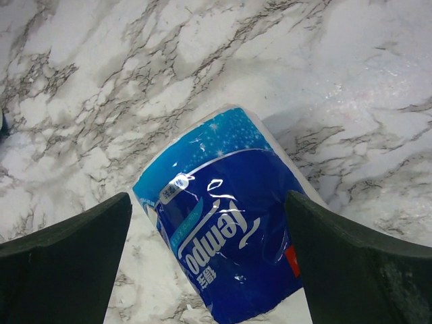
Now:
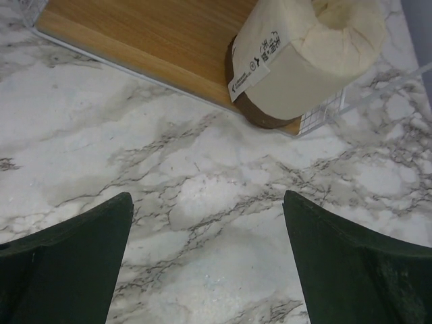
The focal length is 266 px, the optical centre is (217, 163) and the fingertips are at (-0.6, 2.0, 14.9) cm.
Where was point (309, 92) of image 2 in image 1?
out of view
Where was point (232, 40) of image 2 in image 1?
out of view
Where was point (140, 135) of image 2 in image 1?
[137, 5]
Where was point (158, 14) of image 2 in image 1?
out of view
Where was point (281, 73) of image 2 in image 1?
out of view
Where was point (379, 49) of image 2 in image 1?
out of view
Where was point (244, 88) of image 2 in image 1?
out of view
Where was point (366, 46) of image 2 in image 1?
out of view
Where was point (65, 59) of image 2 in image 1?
out of view
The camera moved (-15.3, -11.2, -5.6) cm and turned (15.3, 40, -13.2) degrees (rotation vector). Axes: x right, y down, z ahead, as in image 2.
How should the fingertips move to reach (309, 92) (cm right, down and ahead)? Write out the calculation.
Same point in image 1: out of view, so can't triangulate
Depth by eye ≈ 22.0 cm
Right of the camera = (x − centre x) × depth ÷ focal length = (309 − 217) × 22.0 ÷ 266 = 7.6 cm
Down from the camera = (y − centre y) × depth ÷ focal length = (92 − 163) × 22.0 ÷ 266 = -5.9 cm
From the fingertips = (right, down, depth) − fingertips = (7.6, -5.9, 22.0) − (-0.6, 2.0, 14.9) = (8.2, -7.9, 7.1) cm
Would the fingertips close on that exact spot? no
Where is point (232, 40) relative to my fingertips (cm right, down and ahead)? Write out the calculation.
Same point in image 1: out of view, so can't triangulate
Depth by eye ≈ 30.2 cm
Right of the camera = (x − centre x) × depth ÷ focal length = (232 − 217) × 30.2 ÷ 266 = 1.7 cm
Down from the camera = (y − centre y) × depth ÷ focal length = (40 − 163) × 30.2 ÷ 266 = -14.0 cm
From the fingertips = (right, down, depth) − fingertips = (1.7, -14.0, 30.2) − (-0.6, 2.0, 14.9) = (2.3, -16.0, 15.3) cm
Would the fingertips close on that exact spot? no
